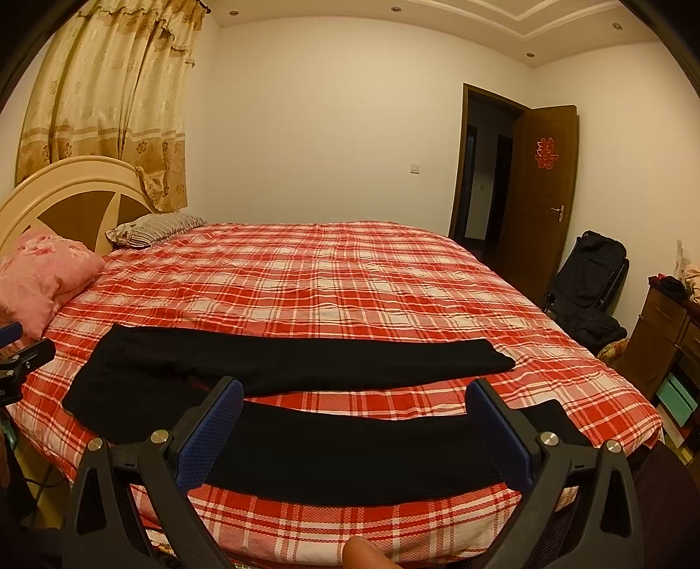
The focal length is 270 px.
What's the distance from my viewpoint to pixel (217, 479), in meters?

0.243 meters

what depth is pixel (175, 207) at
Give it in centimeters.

158.3 centimeters

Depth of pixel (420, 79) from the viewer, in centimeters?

184.8 centimeters

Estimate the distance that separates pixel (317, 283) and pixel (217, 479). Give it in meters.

0.589 meters

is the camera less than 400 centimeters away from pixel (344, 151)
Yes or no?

Yes

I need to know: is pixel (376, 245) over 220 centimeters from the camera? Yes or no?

No

